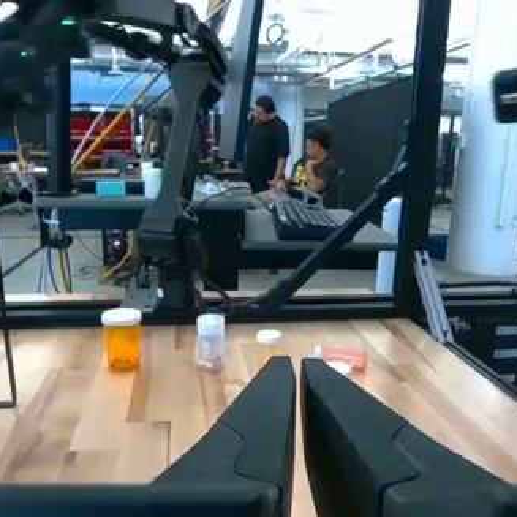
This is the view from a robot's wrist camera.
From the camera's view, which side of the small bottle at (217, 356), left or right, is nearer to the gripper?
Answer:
right
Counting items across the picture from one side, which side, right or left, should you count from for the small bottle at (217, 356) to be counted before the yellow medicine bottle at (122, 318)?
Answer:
right
